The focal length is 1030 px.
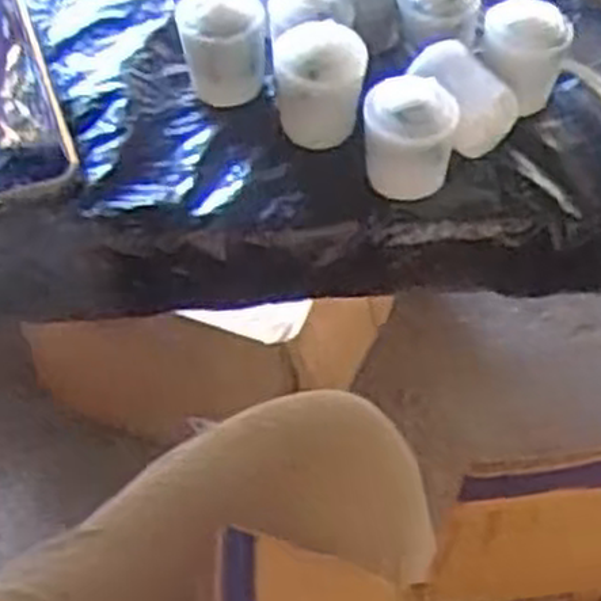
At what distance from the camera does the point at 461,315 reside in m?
1.250

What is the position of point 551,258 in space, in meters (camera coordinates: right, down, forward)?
(0.111, -0.018, 0.446)

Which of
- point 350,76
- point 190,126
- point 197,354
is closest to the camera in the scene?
point 350,76

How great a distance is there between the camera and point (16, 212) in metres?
0.431

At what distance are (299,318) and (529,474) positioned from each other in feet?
1.694

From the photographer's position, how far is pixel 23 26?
0.494 meters

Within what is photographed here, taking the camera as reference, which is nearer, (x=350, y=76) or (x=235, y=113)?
(x=350, y=76)

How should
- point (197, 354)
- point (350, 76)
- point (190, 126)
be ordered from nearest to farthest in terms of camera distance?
point (350, 76) → point (190, 126) → point (197, 354)

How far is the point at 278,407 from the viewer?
57.7 cm

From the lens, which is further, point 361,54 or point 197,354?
point 197,354

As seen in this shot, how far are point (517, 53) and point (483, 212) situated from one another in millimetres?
71

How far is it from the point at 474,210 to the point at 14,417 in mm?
827

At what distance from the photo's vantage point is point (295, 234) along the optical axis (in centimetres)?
44.2

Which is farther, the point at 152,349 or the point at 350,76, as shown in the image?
the point at 152,349

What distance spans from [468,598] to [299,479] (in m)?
0.113

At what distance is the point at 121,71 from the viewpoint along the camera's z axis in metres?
0.477

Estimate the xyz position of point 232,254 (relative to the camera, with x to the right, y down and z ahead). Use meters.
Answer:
(-0.029, -0.020, 0.442)

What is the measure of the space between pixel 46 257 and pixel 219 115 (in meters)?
0.103

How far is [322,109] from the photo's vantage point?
1.430 feet

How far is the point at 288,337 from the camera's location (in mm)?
941

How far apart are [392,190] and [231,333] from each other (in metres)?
0.519

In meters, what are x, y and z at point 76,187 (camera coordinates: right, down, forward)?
(-0.094, -0.048, 0.442)

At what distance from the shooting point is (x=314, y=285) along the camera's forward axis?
0.456 meters
